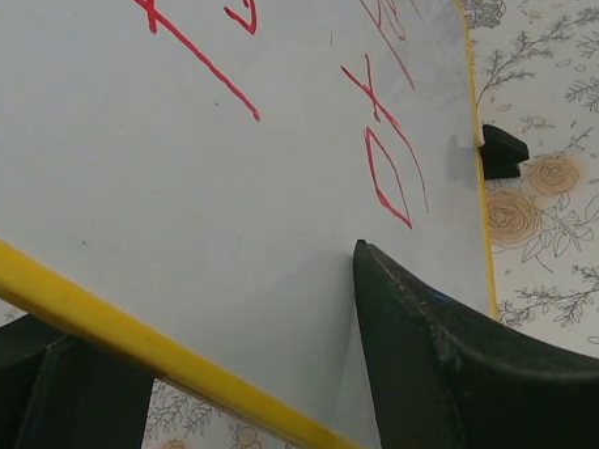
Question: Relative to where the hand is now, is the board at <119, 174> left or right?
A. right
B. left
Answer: B. left

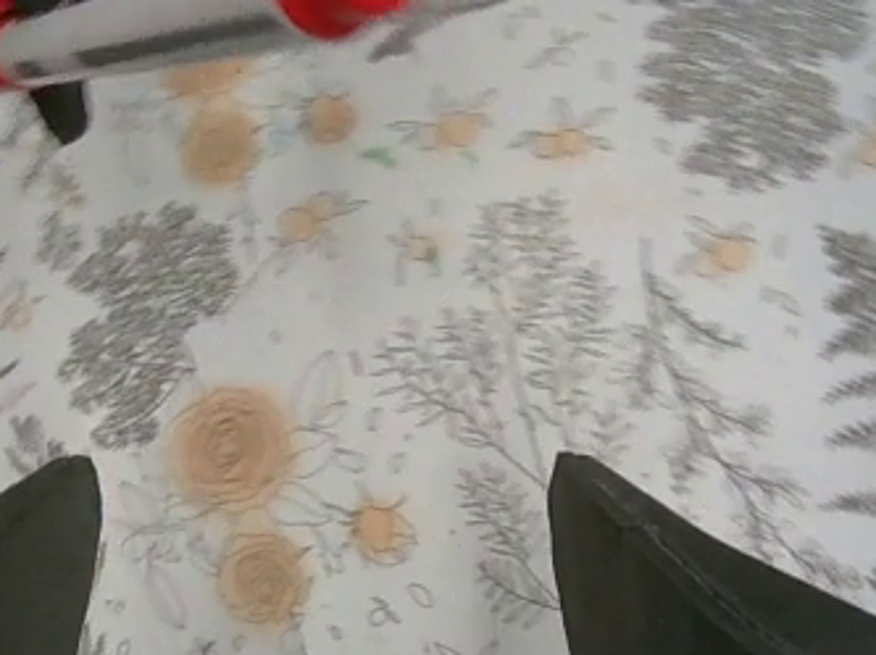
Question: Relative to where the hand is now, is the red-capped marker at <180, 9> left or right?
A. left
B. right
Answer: A. left

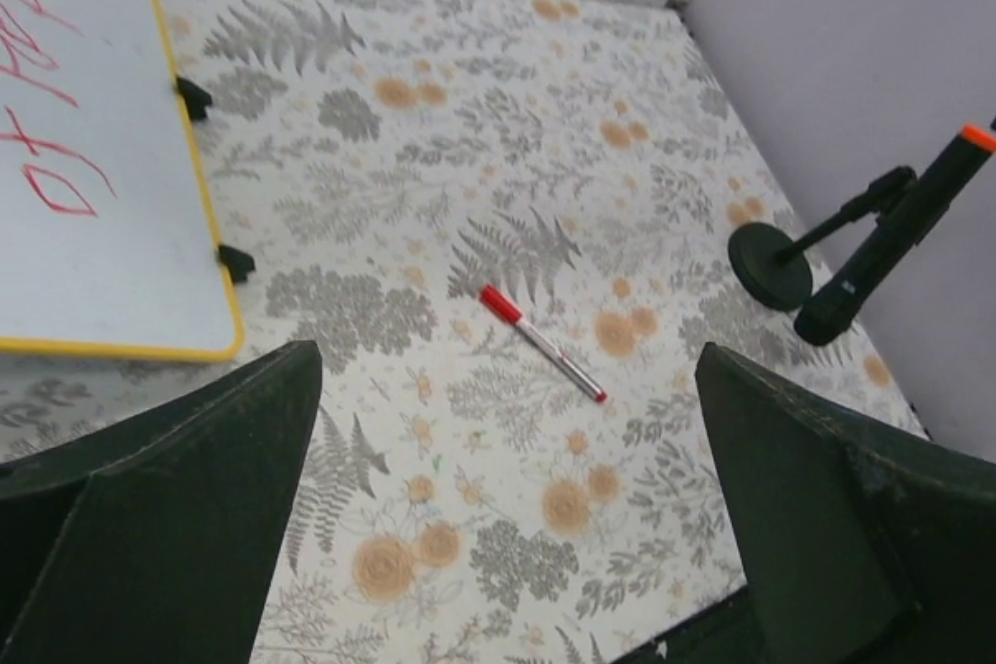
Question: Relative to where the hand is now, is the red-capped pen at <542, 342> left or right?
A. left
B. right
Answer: B. right

